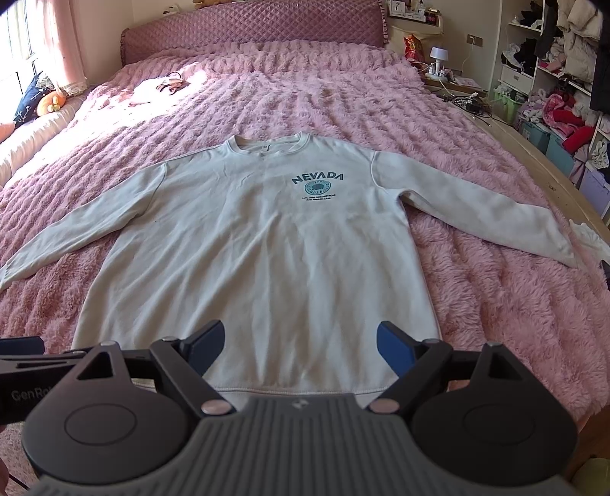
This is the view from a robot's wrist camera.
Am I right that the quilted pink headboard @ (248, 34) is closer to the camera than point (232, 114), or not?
no

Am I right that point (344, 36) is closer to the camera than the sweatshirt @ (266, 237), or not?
no

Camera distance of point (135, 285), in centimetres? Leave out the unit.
35.7

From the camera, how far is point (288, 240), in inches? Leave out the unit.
16.1

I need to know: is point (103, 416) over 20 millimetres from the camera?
yes

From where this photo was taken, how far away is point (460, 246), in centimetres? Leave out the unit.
39.5

